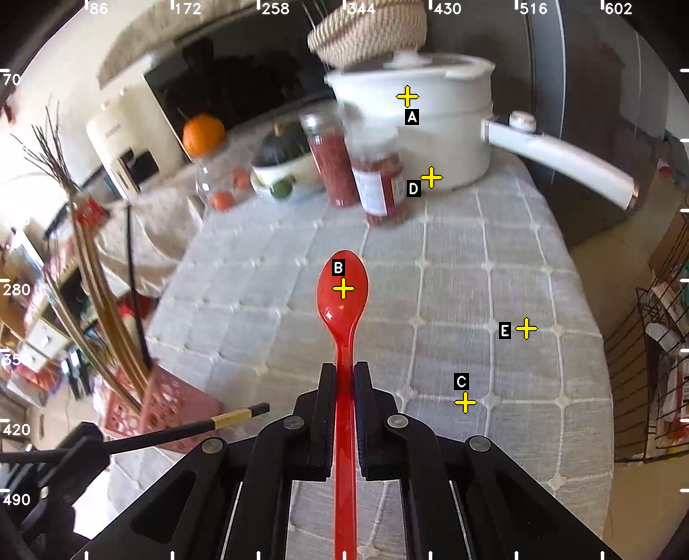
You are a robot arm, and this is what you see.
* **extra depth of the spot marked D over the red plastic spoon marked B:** 17.5 centimetres
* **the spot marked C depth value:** 19.0 centimetres
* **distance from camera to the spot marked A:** 21.4 centimetres
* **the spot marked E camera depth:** 20.5 centimetres
